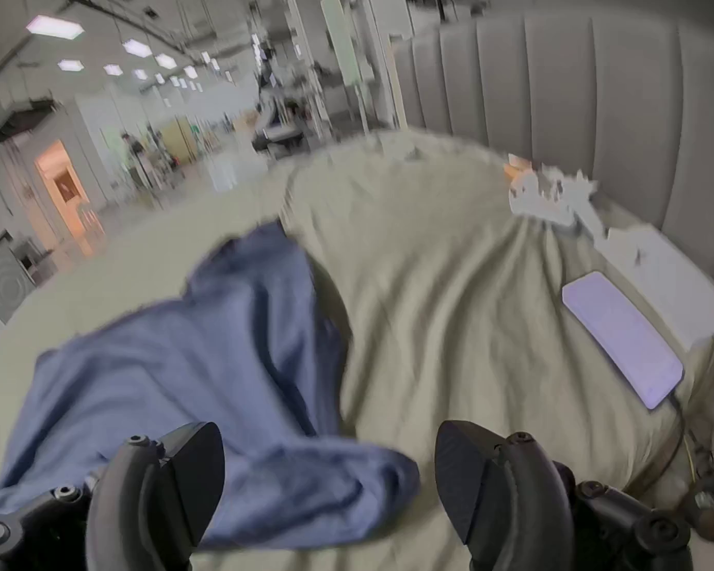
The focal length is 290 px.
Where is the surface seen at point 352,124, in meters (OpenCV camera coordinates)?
(-0.026, -2.596, 4.269)

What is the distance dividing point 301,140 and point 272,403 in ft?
13.335

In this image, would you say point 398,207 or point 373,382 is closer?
point 373,382

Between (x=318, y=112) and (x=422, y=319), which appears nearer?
(x=422, y=319)

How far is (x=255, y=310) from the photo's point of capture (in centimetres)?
32.9

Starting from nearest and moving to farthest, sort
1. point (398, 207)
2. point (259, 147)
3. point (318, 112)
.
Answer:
point (398, 207), point (259, 147), point (318, 112)

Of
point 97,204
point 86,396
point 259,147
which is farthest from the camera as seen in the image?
point 97,204

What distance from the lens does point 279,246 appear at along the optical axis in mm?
446

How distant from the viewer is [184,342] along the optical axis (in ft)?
1.105

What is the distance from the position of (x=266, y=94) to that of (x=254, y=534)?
4.284 m

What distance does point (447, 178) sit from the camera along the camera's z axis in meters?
0.565

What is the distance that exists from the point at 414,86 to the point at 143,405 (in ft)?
3.617

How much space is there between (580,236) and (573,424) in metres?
0.294

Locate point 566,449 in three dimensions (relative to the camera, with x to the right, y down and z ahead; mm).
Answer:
(165, 122, 165)

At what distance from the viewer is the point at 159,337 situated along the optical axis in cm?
35.5

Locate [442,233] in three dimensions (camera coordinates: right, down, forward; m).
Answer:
(0.125, -0.075, 0.413)

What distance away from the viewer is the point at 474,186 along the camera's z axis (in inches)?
20.35

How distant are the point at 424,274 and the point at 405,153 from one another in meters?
0.510

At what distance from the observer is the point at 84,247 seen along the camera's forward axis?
11.068 feet

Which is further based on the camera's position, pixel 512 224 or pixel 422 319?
pixel 512 224

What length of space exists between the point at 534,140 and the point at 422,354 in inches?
21.92

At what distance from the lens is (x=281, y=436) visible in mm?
215

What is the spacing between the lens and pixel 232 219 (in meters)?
0.635
